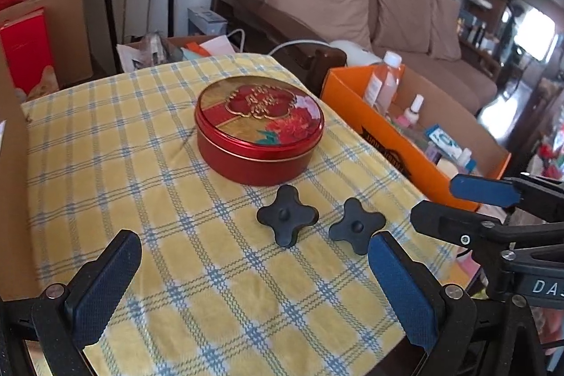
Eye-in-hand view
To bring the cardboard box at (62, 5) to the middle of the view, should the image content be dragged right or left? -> Right
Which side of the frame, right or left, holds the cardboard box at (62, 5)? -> Left
